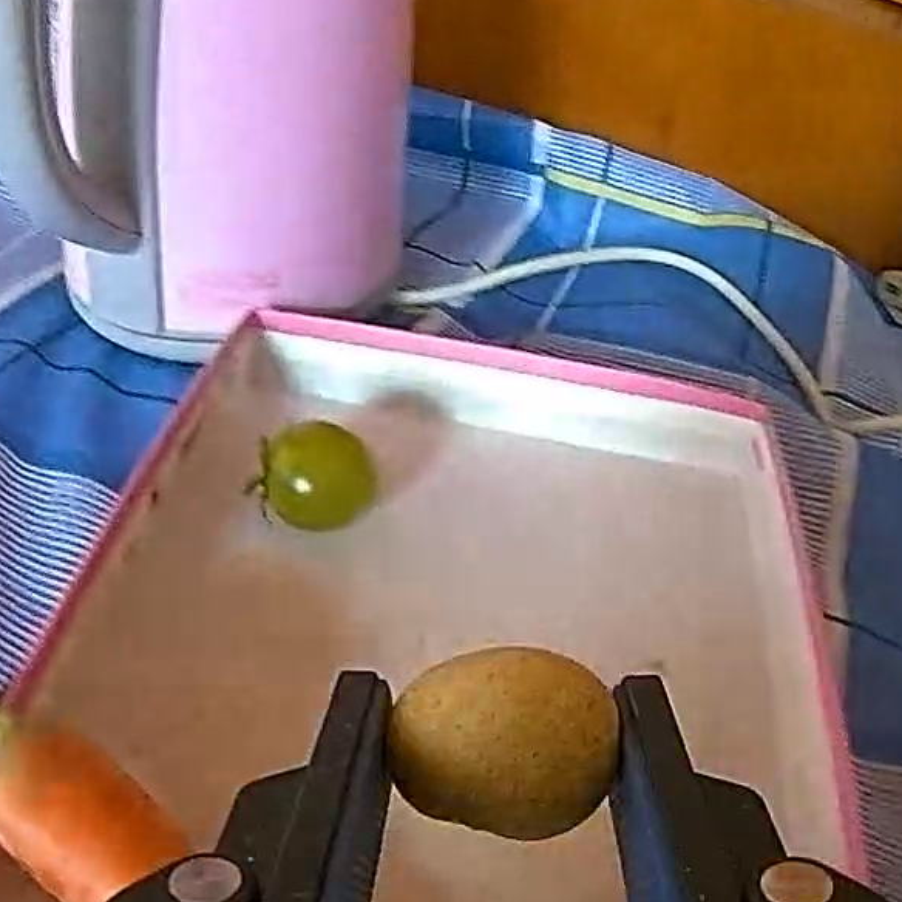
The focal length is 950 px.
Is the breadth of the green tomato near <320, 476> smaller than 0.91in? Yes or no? No
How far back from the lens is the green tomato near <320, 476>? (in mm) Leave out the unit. 260
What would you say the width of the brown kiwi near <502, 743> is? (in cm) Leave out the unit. 2.7
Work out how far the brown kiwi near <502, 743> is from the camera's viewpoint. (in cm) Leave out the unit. 10.1
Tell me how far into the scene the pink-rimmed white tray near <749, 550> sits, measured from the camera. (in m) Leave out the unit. 0.292
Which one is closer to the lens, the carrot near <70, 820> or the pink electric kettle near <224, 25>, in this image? carrot
